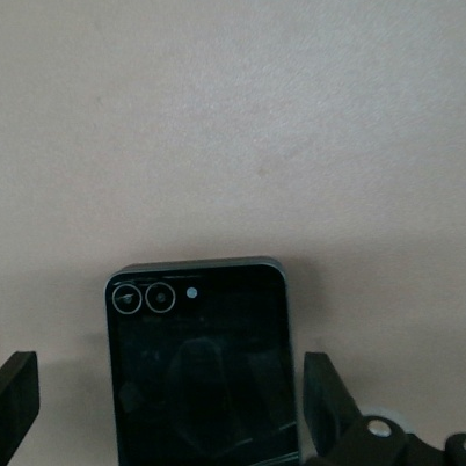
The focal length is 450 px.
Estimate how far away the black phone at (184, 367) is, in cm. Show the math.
Actual span ≈ 7.0 cm
Edge pixels: (111, 373), (291, 360)
Apparent span = √((291 − 111)² + (373 − 360)²) = 180 px
Distance = focal length × actual span ÷ apparent span = 450 × 7.0 ÷ 180 = 17.5 cm
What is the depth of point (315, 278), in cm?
18.0
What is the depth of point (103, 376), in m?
0.192
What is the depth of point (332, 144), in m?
0.178
